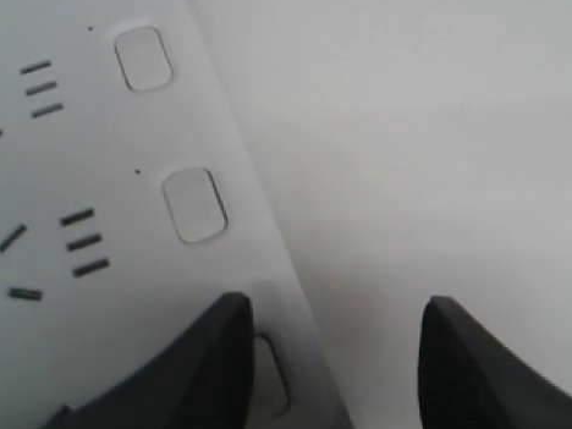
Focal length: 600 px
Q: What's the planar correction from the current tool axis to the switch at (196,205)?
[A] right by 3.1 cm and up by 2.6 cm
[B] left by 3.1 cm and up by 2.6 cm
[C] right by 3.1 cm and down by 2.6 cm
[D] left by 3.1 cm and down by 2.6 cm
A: B
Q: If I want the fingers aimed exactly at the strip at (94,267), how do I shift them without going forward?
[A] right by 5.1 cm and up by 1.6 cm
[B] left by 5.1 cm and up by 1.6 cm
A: B
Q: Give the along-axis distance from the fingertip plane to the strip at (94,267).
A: 1.6 cm
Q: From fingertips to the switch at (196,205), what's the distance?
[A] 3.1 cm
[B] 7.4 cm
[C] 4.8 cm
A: C
